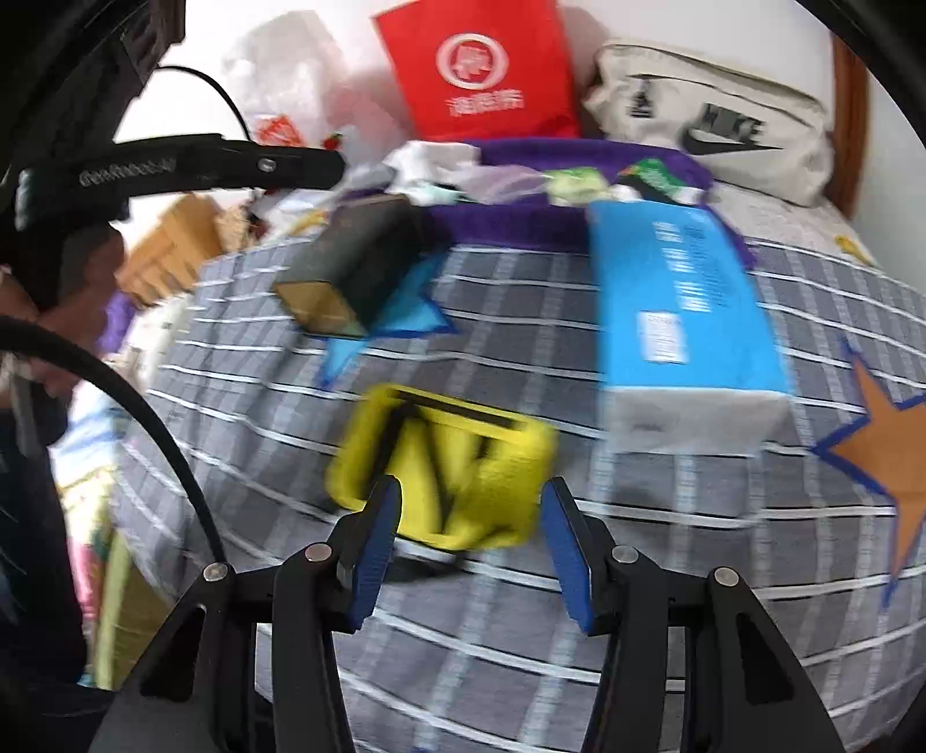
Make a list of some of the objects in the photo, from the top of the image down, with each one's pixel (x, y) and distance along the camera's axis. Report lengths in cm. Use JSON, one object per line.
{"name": "green snack packet", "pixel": [653, 171], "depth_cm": 28.1}
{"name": "green snack packet", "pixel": [579, 186], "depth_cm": 26.4}
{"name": "black cardboard box", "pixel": [338, 282], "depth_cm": 22.0}
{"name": "blue and white box", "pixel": [690, 359], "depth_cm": 12.0}
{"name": "yellow pouch", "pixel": [470, 475], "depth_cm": 16.1}

